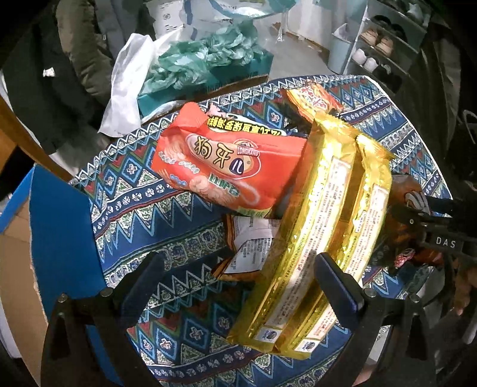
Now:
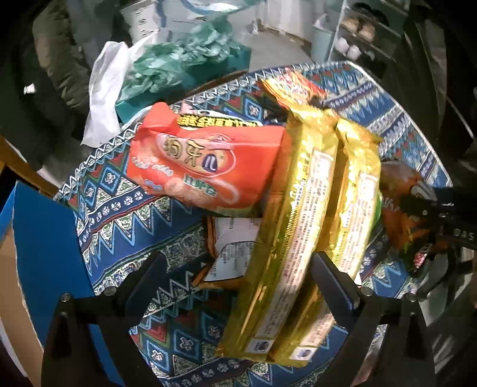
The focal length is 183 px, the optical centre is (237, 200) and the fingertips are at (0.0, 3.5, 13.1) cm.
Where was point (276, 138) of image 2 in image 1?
[298, 149]
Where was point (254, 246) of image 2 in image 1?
[271, 243]
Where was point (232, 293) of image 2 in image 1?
[245, 287]
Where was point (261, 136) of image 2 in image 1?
[284, 146]
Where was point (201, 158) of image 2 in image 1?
[229, 161]
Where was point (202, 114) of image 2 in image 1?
[230, 117]
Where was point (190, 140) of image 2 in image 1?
[220, 143]
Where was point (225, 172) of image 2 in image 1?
[250, 175]
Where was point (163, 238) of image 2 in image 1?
[183, 231]
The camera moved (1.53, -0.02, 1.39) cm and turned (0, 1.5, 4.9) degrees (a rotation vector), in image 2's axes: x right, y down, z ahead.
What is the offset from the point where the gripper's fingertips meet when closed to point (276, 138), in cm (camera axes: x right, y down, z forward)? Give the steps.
Match in image 1: (298, 149)
Lens distortion: too large to triangulate
Depth by eye ~ 14.0 cm
Right of the camera ~ 3.2 cm
Down from the camera ~ -5.0 cm
Offset = (right, down, depth) - fingertips = (3.2, -5.0, 14.0) - (0.0, 3.5, 13.1) = (3.2, -8.5, 0.9) cm
Would the fingertips close on that exact spot? no
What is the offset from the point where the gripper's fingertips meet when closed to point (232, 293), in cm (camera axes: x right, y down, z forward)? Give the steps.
Match in image 1: (245, 287)
Lens distortion: small
With the camera's turn undone = (245, 287) rotated by (0, -1.5, -4.9) degrees = (248, 286)
Shift in x = 248 - 232 = 16 px
Pixels from centre = 248 - 237 = 11 px
Depth = (focal length * move right - pixels from centre * move ahead) / shift = (183 * 1.53 - 11 * 1.39) / 16 = (279.99 - 15.29) / 16 = 264.7 / 16 = 16.5 cm
Right of the camera ~ -0.4 cm
Down from the camera ~ 9.2 cm
Offset = (right, down, depth) - fingertips = (-0.4, 9.2, 16.5) - (0.0, 3.5, 13.1) = (-0.4, 5.7, 3.4) cm
Would the fingertips close on that exact spot? no
